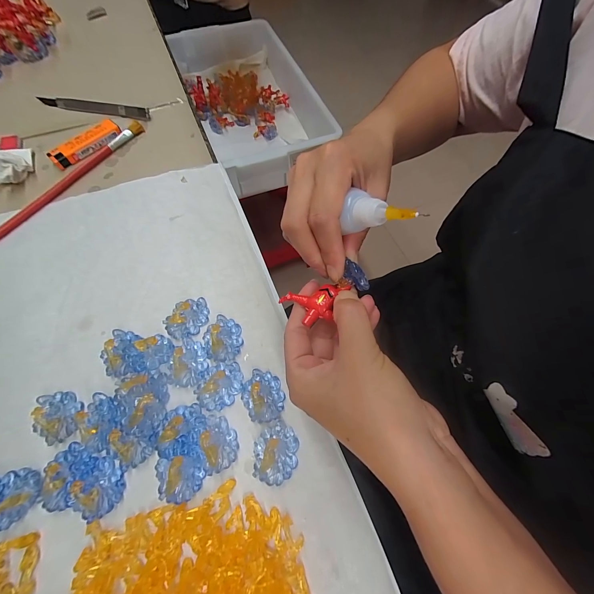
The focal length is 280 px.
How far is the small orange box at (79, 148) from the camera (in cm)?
31.6
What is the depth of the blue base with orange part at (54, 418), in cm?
19.8
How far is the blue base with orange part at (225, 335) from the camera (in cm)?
22.8
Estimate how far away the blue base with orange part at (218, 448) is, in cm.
19.5
